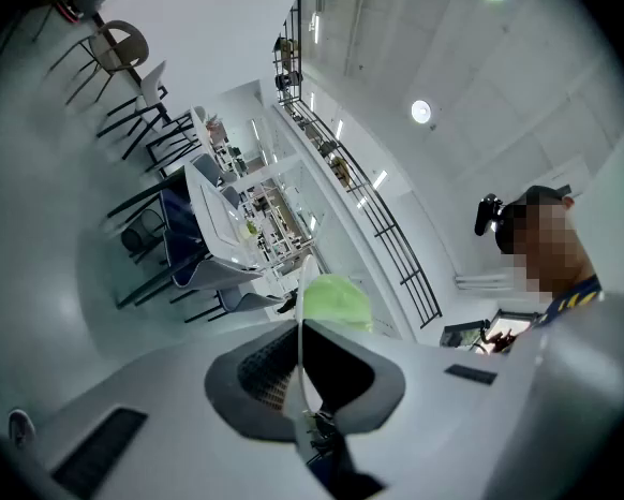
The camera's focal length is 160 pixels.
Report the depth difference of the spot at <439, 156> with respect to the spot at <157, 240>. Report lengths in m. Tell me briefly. Around 2.48 meters deeper.
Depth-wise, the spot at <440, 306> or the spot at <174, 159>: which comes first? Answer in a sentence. The nearer one is the spot at <174, 159>.
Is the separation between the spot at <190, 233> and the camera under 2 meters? Yes.
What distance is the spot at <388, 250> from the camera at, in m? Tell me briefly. Estimated at 3.52 meters.
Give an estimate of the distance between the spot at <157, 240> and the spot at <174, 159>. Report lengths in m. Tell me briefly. 1.48 meters or so.
